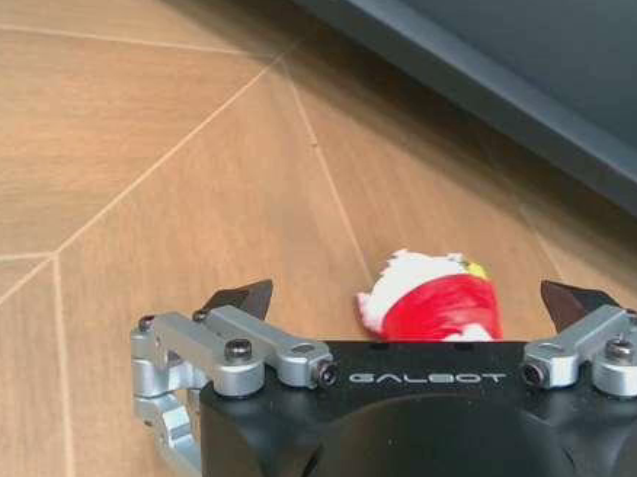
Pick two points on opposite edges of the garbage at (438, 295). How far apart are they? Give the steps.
Physical size ≈ 6.3 cm
Endpoints: (358, 295), (496, 295)
Size in the image = 496 − 358 = 138 px
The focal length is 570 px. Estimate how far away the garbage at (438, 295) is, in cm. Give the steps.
Depth = focal length × physical size ÷ size in the image = 570 × 6.3 ÷ 138 = 26.0 cm
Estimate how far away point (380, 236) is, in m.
0.316
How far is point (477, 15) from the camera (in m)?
0.355
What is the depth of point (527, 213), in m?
0.388
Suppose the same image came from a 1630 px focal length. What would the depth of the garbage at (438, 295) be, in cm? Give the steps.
Depth = focal length × physical size ÷ size in the image = 1630 × 6.3 ÷ 138 = 74.4 cm
